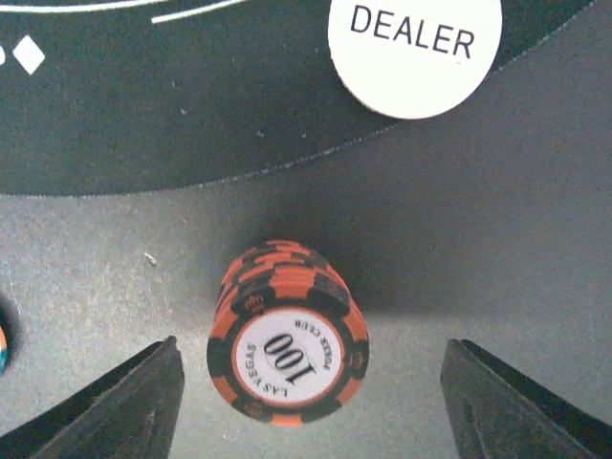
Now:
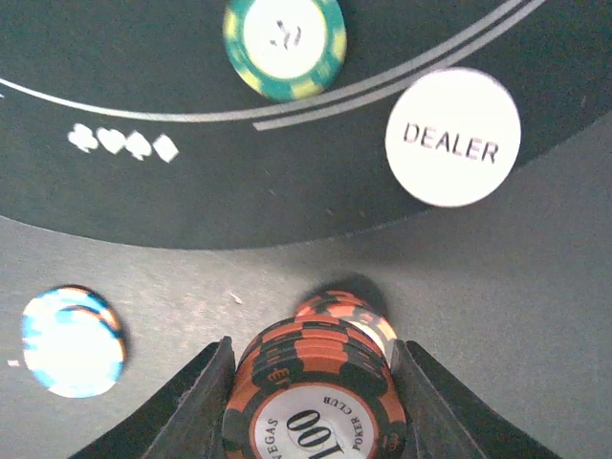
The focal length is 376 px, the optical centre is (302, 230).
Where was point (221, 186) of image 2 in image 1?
[112, 106]
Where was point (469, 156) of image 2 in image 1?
[437, 48]
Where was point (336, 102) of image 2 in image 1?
out of view
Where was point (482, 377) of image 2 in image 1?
[462, 335]
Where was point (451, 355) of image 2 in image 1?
[425, 311]
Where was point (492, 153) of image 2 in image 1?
[467, 44]
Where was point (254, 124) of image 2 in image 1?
[148, 15]
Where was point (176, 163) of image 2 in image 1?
[45, 75]
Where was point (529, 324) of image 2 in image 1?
[516, 268]
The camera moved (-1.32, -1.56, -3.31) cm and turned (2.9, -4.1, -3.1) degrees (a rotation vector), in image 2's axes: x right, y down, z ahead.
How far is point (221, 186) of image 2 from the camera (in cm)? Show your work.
Match in image 1: (112, 106)
Lens distortion: small
Corrected for the turn = (112, 106) rotated by (-2.9, 4.1, 3.1) degrees = (153, 121)
Shift in x = 153 - 221 = -68 px
Pixels from centre = 153 - 302 = -149 px
Depth = (focal length · move right - pixels from centre · move ahead) / shift = (376 · (-1.32) - (-149) · (-3.31)) / (-68) = (-496.32 - 493.19) / (-68) = -989.51 / (-68) = 14.6 cm
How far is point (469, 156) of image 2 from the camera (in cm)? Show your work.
Match in image 1: (437, 48)
Lens distortion: small
Corrected for the turn = (437, 48) rotated by (-2.9, 4.1, 3.1) degrees = (474, 74)
Shift in y = 74 - 156 = -82 px
Pixels from centre = 74 - 230 = -156 px
Depth = (focal length · move down - pixels from centre · move ahead) / shift = (376 · (-1.56) - (-156) · (-3.31)) / (-82) = (-586.56 - 516.36) / (-82) = -1102.92 / (-82) = 13.5 cm
